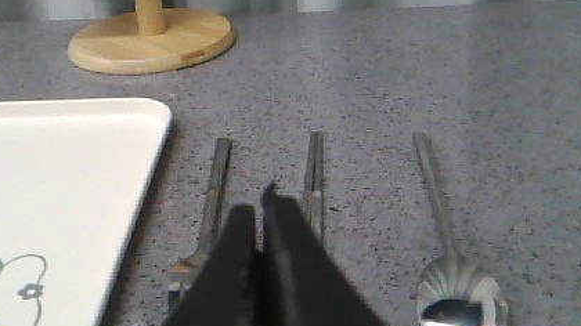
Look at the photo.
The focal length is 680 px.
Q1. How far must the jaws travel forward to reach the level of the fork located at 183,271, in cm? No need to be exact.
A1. 15 centimeters.

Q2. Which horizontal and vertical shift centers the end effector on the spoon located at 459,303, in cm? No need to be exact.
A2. 8 centimeters right; 12 centimeters down.

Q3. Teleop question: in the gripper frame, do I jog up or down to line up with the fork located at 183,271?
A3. Down.

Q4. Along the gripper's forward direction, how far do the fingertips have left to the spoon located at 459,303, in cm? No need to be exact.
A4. 14 centimeters.

